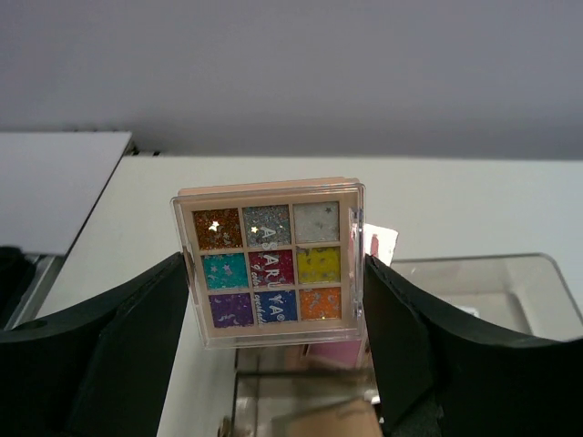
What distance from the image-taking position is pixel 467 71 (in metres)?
0.367

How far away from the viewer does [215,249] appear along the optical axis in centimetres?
13.8

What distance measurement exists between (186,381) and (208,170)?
0.785ft

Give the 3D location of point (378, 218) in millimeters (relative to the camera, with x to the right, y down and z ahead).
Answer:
(89, -6, 365)

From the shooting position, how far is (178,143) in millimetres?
491

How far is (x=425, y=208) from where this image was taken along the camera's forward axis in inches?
14.43

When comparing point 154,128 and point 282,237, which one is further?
point 154,128

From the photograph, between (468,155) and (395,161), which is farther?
(468,155)

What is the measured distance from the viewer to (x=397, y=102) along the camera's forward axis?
0.405m

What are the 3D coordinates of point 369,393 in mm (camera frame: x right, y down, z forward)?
(55, 120, 250)

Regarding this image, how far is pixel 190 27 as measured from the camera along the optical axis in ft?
1.190

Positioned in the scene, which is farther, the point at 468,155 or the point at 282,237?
the point at 468,155

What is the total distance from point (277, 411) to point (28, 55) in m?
0.468

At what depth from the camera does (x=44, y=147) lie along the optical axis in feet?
1.557

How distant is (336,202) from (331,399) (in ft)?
0.563

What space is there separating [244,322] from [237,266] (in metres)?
0.026

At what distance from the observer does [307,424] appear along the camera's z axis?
0.232m

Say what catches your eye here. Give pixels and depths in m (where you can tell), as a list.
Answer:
- multicolour glitter palette (271,264): 0.140 m
- pink palette (332,350): 0.249 m
- clear box (492,283)
